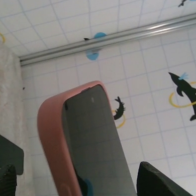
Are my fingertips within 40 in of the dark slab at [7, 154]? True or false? true
